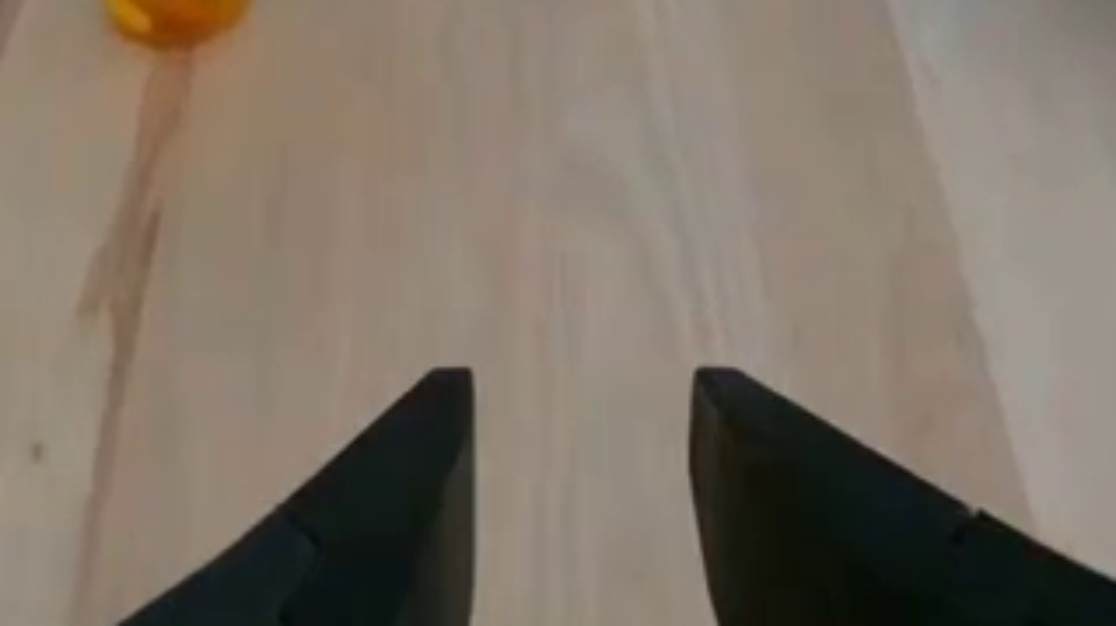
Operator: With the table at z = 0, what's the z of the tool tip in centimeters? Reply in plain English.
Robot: The tool tip's height over the table is 11.7 centimetres.
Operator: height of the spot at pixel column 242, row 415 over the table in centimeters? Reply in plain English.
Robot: Measured up from the table, the spot at pixel column 242, row 415 is at 0.0 centimetres.
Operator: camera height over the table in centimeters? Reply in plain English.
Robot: The camera is 21.7 centimetres above the table.
